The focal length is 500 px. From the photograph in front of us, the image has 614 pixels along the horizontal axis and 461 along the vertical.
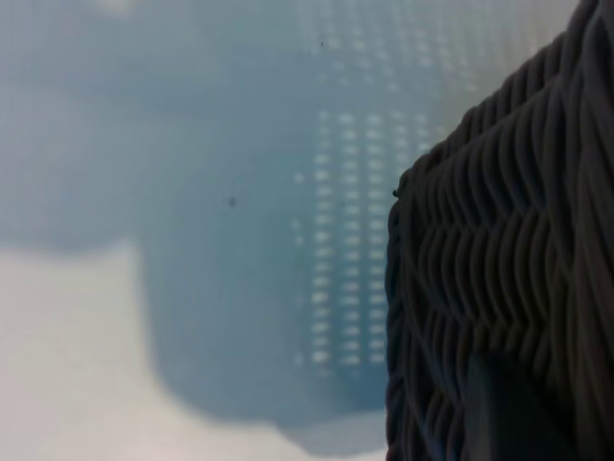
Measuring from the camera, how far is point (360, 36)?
0.672 ft

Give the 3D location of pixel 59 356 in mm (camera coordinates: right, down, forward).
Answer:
(-80, 44, 158)

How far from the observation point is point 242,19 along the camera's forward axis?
0.18 metres

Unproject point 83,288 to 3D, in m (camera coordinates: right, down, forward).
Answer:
(-0.074, 0.023, 0.160)

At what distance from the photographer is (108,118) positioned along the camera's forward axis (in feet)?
0.53

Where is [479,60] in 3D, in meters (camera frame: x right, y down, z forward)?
(0.076, -0.072, 0.229)

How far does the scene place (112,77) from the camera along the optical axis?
160 millimetres

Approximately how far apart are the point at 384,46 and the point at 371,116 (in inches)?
1.25

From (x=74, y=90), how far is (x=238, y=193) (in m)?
0.06

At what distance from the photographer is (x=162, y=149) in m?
0.17

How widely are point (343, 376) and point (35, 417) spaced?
109mm

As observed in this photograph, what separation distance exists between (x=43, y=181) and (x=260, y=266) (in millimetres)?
77

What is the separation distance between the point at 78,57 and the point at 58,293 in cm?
7.5

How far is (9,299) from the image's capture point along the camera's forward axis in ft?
0.50

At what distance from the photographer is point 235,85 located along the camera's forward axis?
0.18 meters

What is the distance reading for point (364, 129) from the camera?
0.662 feet

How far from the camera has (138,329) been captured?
0.546 feet
